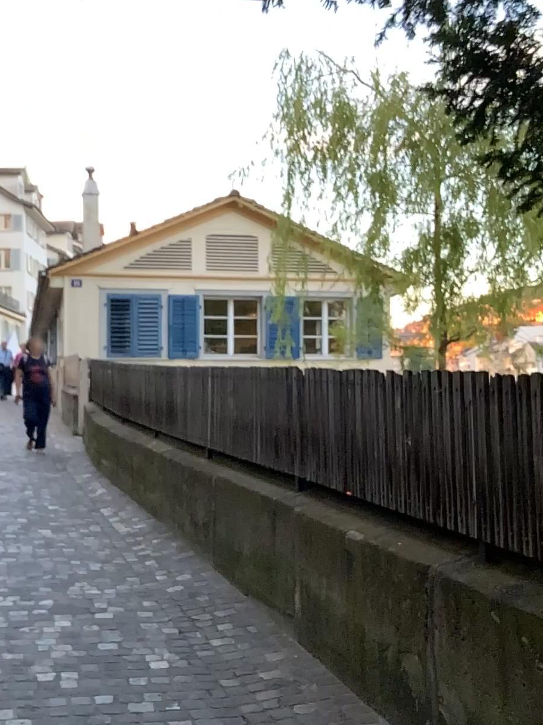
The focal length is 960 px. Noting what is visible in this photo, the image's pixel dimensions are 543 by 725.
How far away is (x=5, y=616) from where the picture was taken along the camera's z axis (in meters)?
4.80

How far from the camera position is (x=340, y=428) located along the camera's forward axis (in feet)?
14.7

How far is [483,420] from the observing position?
3293 millimetres

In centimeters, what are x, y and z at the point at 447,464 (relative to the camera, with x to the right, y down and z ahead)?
(65, 38, 354)

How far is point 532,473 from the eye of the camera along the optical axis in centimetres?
301

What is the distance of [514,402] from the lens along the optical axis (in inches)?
123

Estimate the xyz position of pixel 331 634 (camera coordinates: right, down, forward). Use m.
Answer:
(0.27, 1.22, 4.29)

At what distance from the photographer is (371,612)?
3.89 meters

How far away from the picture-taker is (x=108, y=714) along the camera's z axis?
12.0 feet

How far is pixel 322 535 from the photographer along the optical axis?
14.7ft

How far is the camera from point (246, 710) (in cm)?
376
